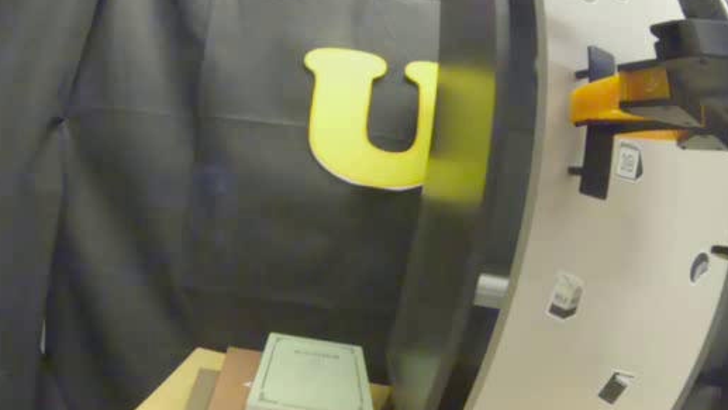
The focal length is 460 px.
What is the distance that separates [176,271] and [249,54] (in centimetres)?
55.8

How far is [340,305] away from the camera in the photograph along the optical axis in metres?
0.92

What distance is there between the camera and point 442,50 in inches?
28.31

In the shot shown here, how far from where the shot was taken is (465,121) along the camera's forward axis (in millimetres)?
550

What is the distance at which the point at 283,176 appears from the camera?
89.4 cm

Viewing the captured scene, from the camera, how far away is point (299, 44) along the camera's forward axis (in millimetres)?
921

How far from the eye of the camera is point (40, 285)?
2.382 ft

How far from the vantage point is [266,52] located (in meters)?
0.91

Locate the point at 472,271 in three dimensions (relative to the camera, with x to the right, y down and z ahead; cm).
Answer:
(11.3, 7.2, 44.8)

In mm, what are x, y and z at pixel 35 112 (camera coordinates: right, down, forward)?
(-627, -237, 703)

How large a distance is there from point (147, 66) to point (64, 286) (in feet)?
1.94

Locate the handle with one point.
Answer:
(589,154)

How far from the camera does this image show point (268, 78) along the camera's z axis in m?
0.91

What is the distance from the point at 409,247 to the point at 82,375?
821 millimetres

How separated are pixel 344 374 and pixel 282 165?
1.558 ft

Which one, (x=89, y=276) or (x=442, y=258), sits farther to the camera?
(x=89, y=276)

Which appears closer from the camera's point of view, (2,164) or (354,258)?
(2,164)

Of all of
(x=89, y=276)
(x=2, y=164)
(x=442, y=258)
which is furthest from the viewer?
(x=89, y=276)
